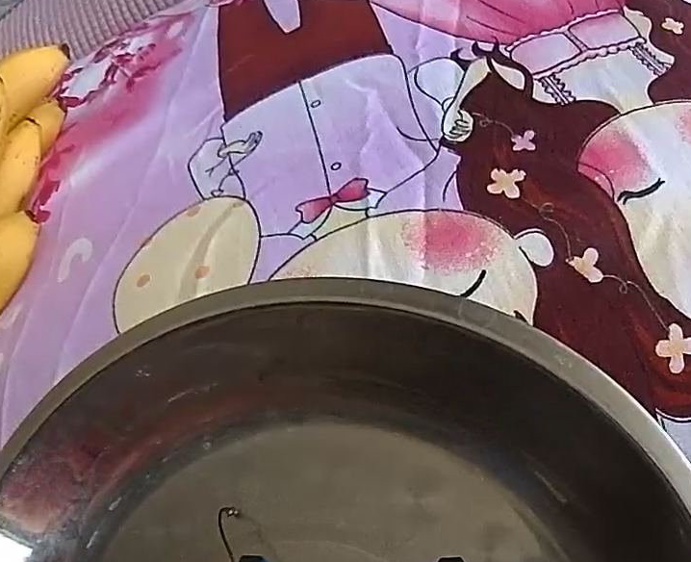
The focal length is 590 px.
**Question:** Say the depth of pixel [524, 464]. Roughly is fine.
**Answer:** approximately 14 centimetres

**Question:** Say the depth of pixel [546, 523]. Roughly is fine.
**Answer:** approximately 13 centimetres

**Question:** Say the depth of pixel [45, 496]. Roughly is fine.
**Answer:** approximately 16 centimetres

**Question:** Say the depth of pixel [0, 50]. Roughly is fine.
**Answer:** approximately 40 centimetres

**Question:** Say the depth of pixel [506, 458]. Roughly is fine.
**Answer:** approximately 14 centimetres

